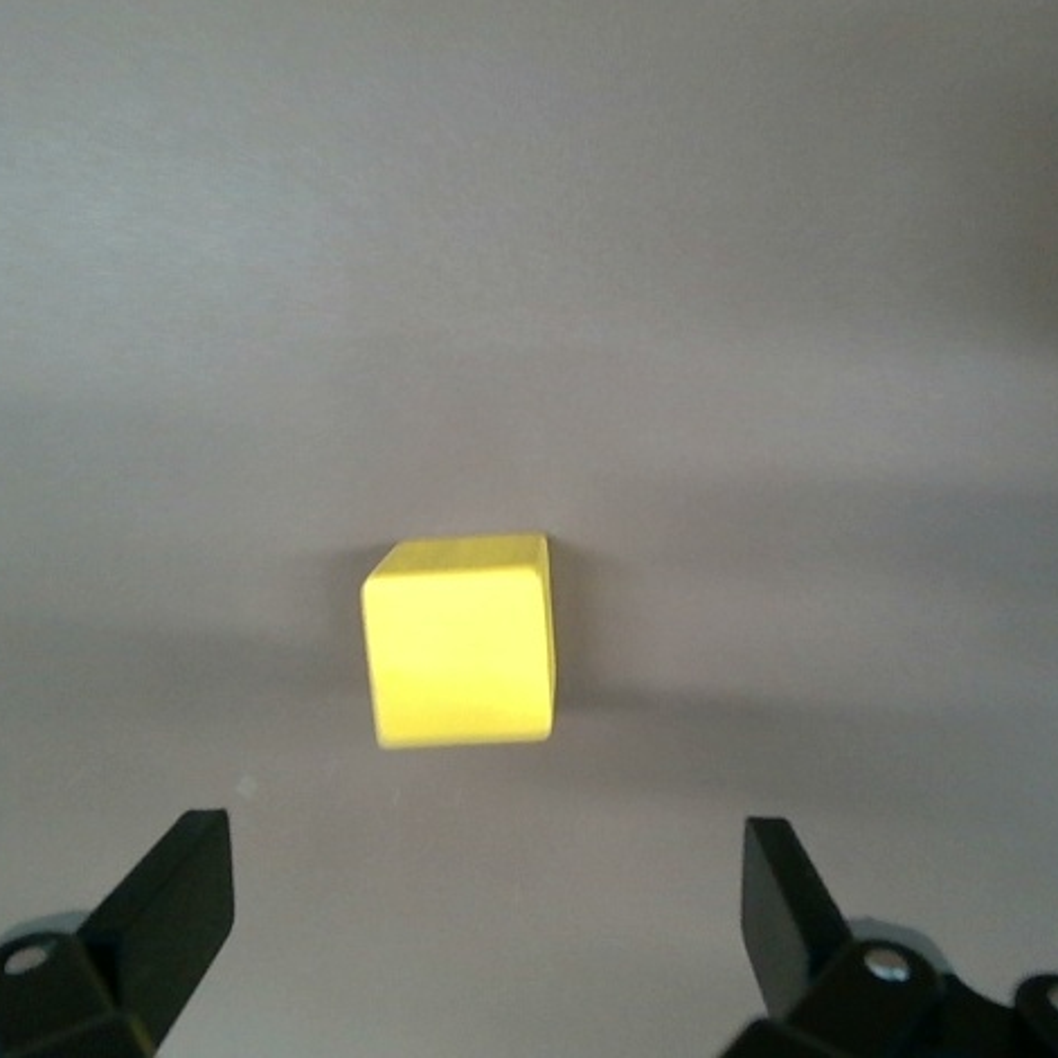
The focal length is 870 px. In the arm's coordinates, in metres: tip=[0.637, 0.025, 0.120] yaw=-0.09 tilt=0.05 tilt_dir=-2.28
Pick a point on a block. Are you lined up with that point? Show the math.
Block: at (462, 640)
Where the gripper would land: (518, 694)
Error right in the picture ≈ -0.014 m
Error up in the picture ≈ 0.016 m
Picture right, in the arm's axes = (cos(yaw), sin(yaw)) = (cos(-0.09), sin(-0.09)) = (0.996, -0.090)
Picture up, in the arm's axes = (-sin(yaw), cos(yaw)) = (0.090, 0.996)
Move = error right × picture right + error up × picture up = -0.014 × (0.996, -0.090) + 0.016 × (0.090, 0.996) = (-0.013, 0.017) m
New position = tip + move = (0.637, 0.025) + (-0.013, 0.017) = (0.624, 0.042) m
Distance to move = √((-0.013)² + 0.017²) = 0.021 m
Lined up (within 0.02 m)? 0.021 ≥ 0.02, so no
